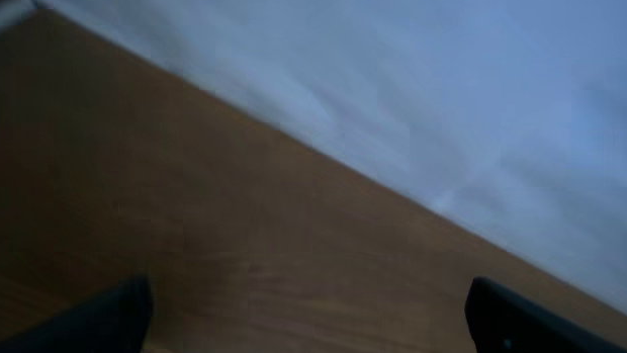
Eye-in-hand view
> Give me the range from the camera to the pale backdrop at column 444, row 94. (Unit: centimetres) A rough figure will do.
49 centimetres
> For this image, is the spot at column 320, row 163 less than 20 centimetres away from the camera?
no
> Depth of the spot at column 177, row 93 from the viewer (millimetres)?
556 millimetres
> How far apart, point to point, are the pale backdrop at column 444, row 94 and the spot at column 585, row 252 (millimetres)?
419 millimetres
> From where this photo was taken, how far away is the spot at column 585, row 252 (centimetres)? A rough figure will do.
61 centimetres
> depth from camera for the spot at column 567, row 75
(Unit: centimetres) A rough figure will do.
43 centimetres
